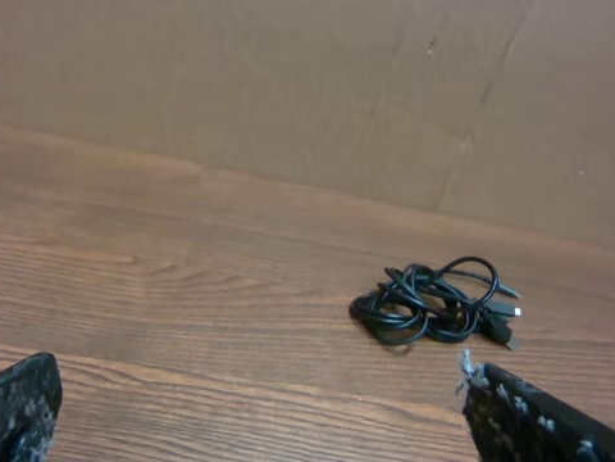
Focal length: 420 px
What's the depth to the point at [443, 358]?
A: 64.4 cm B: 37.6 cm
B
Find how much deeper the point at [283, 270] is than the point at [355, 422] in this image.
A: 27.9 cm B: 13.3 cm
B
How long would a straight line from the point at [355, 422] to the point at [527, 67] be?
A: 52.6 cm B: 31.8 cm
A
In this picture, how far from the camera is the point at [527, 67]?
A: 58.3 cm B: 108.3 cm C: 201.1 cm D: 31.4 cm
A
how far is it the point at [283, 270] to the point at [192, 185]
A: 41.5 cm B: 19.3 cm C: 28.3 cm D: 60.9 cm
B
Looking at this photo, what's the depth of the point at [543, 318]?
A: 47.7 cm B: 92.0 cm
A
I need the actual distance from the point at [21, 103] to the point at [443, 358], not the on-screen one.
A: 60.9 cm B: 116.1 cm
A
